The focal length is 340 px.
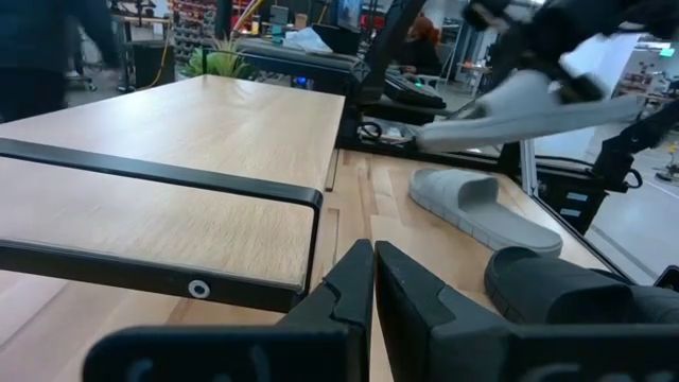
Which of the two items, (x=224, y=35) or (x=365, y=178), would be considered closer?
(x=365, y=178)

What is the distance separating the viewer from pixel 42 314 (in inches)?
8.51

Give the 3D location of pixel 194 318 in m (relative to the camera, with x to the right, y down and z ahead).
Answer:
(-0.100, 0.084, 0.232)

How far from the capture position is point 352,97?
2.274 ft

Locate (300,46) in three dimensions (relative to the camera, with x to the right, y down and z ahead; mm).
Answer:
(-133, -473, 1091)

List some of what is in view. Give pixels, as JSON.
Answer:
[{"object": "pale grey slide", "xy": [509, 101]}]

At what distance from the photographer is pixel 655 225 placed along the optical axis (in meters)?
2.13

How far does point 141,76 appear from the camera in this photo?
355.2 cm

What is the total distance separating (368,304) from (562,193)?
764 mm

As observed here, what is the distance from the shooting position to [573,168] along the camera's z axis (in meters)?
0.70

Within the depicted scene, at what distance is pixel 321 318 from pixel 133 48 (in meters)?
4.17

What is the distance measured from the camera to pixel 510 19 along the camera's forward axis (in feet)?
1.14

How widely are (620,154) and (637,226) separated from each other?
193.2 centimetres

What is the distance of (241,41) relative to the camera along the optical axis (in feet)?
3.42

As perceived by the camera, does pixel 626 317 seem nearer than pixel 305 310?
No

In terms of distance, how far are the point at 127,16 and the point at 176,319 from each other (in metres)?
4.31

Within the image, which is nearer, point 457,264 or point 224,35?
point 457,264

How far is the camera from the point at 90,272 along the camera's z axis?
12.6cm
